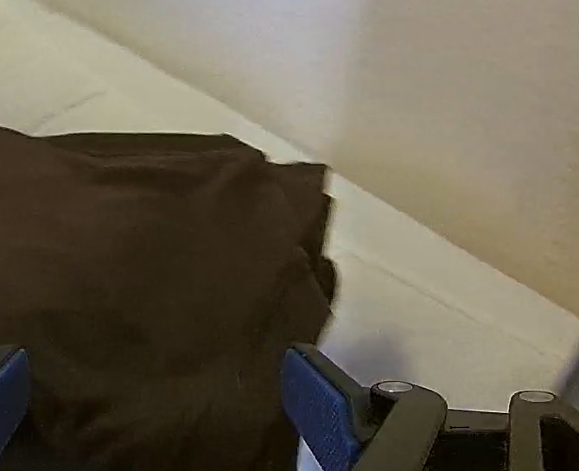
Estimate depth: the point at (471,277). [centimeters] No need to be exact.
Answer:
54
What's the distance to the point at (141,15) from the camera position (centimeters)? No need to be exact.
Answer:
105
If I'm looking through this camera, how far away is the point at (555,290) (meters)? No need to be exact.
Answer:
0.55
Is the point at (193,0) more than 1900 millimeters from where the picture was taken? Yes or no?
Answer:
No.
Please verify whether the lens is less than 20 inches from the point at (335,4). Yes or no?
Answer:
No.
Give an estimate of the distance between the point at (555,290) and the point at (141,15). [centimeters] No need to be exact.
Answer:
82
